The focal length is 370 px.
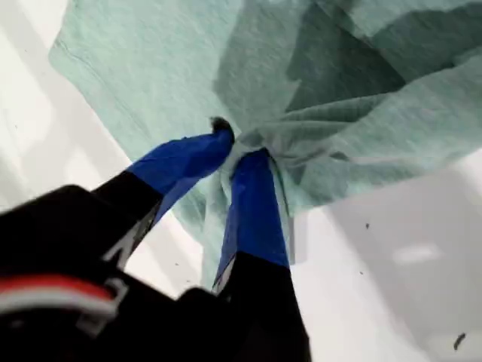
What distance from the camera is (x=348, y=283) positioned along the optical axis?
0.679 ft

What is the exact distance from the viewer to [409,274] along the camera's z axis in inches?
7.18

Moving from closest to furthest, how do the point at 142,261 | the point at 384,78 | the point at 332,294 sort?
the point at 384,78 < the point at 332,294 < the point at 142,261

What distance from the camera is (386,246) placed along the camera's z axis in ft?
0.599

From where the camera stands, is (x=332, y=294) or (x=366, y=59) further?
(x=332, y=294)

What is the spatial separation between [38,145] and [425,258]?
0.334m

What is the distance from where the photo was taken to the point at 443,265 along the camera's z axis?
0.558ft

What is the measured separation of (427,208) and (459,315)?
0.057 m

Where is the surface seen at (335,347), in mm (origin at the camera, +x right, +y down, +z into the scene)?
(61, 105, 236)

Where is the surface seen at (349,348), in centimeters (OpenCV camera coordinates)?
(6.8, 10.3, 22.9)

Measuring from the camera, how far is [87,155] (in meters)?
0.313

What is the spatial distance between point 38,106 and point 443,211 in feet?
1.038

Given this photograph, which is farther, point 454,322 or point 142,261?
point 142,261

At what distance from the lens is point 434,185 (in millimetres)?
160

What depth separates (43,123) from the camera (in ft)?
1.080

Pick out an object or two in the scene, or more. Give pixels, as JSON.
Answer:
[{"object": "shirt", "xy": [362, 121]}]

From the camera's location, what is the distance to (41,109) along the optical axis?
0.321 metres
